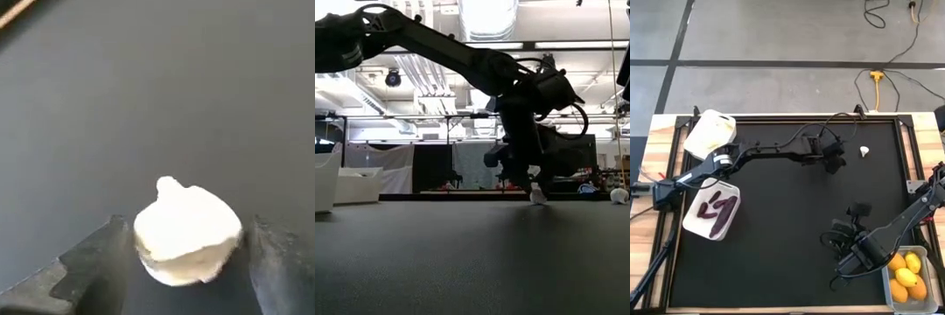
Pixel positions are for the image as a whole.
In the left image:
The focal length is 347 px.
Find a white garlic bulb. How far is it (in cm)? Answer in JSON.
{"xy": [185, 246], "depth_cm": 10.3}
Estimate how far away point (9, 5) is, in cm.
15.2
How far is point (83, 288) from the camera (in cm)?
6.4
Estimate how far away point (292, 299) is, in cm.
7.4
